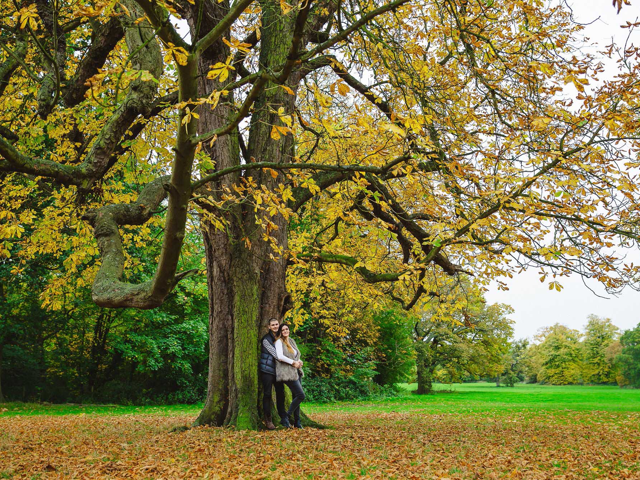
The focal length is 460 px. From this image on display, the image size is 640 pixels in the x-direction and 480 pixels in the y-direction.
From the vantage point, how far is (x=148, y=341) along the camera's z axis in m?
18.8

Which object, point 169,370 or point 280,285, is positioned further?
point 169,370

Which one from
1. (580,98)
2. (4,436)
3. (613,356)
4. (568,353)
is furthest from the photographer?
(568,353)

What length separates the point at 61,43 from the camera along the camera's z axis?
8.36 metres

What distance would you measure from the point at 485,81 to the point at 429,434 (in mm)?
6127

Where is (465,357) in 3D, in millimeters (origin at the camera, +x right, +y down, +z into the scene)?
(10832, 8787, 33947)

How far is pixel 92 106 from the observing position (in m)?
10.4

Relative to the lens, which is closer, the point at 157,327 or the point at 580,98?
the point at 580,98

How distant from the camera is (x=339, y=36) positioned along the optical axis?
160 inches

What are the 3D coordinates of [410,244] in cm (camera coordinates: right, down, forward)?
(201, 10, 1016)

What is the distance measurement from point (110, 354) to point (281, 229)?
57.1ft

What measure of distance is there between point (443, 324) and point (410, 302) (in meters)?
25.4

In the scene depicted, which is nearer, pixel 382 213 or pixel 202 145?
pixel 202 145

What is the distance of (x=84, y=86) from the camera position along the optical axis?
24.2ft

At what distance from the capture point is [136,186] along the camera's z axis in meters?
13.2

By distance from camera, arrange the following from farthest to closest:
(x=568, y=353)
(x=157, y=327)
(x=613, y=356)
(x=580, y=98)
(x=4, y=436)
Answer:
(x=568, y=353)
(x=613, y=356)
(x=157, y=327)
(x=4, y=436)
(x=580, y=98)

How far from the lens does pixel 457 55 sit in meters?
7.71

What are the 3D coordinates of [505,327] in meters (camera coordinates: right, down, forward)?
(14.18, 6.66, 34.75)

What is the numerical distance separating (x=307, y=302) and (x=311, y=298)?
65.5 inches

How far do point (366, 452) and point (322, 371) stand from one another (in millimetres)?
17461

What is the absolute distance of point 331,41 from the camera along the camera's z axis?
3.97m

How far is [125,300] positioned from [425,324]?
103ft

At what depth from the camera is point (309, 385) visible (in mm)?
21444
